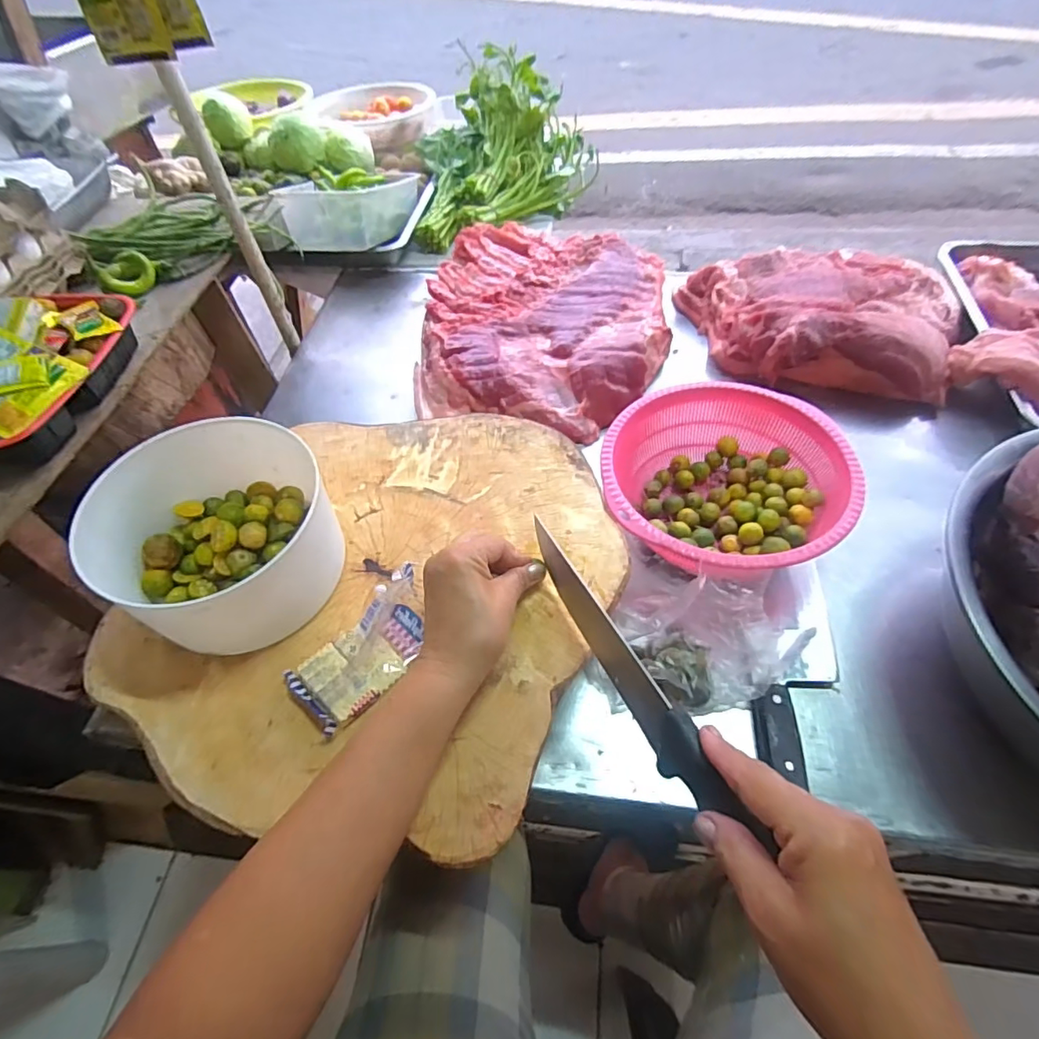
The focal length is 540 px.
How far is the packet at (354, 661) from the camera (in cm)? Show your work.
Edge pixels: (288, 695), (415, 575)
True size ~ 12.9 cm
Size in the image = sqrt((415 - 288)**2 + (695 - 575)**2) = 175 px
Depth = focal length * true size / size in the image = 540 * 12.9 / 175 = 39.8 cm
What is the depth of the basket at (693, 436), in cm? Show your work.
Edge pixels: (599, 476), (864, 476)
True size ~ 27.1 cm
Size in the image = 864 - 599 = 265 px
Depth = focal length * true size / size in the image = 540 * 27.1 / 265 = 55.2 cm
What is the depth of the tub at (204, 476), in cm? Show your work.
Edge pixels: (68, 536), (343, 536)
True size ~ 21.8 cm
Size in the image = 343 - 68 = 275 px
Depth = focal length * true size / size in the image = 540 * 21.8 / 275 = 42.8 cm
